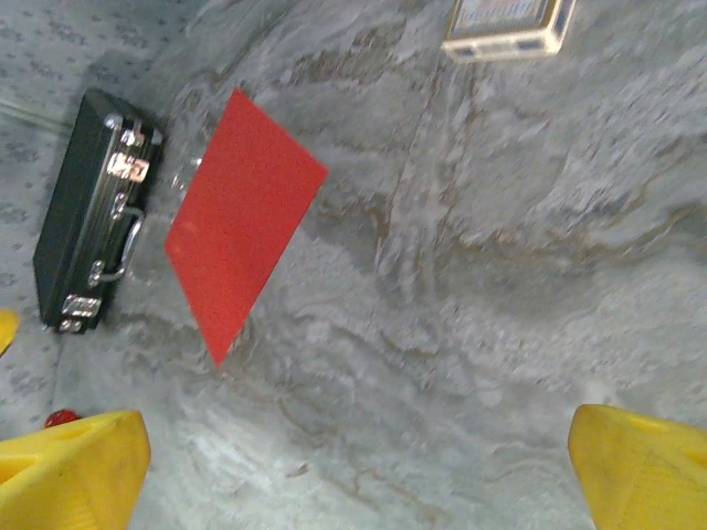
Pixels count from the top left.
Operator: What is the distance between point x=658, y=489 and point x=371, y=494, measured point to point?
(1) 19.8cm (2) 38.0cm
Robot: (1)
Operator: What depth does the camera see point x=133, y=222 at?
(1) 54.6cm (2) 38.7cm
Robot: (1)
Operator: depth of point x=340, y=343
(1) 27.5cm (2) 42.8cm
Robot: (1)
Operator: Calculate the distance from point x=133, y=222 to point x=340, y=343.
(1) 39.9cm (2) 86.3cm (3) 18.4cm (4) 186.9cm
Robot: (1)
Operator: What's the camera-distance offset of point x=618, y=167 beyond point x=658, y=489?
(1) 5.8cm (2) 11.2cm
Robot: (2)
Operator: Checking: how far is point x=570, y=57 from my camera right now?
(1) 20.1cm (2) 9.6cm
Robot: (1)
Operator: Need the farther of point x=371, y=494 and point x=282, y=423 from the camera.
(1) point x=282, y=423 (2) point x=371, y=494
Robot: (1)
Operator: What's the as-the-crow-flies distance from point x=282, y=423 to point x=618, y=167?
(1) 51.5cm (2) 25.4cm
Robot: (2)
